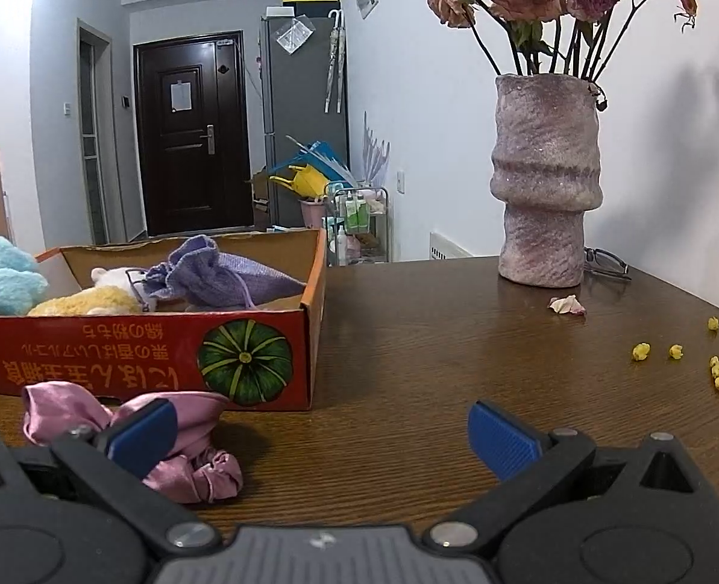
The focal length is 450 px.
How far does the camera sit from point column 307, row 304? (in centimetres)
25.9 centimetres
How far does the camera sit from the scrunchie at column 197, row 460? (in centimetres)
20.3 centimetres
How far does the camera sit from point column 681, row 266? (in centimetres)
49.9 centimetres
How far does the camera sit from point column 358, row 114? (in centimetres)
252.0 centimetres
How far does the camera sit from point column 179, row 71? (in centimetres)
400.5 centimetres
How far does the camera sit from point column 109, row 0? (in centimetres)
310.4 centimetres
